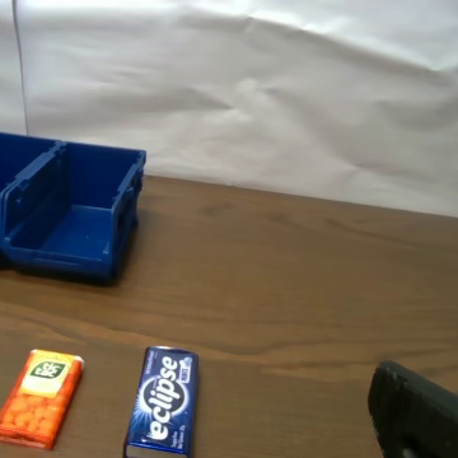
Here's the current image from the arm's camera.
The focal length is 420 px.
<question>So that the arms' paths don't cross, which object should the right-hand arm in the image handle, the orange pack at (34,407) or the blue pack at (159,431)?
A. the blue pack
B. the orange pack</question>
<answer>A</answer>
<question>Is the orange pack at (34,407) inside a full-height crop that spans from the image's right edge to the gripper?
A. yes
B. no</question>
<answer>B</answer>
<question>Which way, left or right, should the blue tray at (6,202) be pushed, as seen from the camera, to bring it to the middle of the picture?
A. right
B. left</question>
<answer>A</answer>
<question>Suppose the blue pack at (159,431) moved straight down the image without any sideways drift. Would it end up in the right half of the frame?
A. no
B. yes</question>
<answer>A</answer>
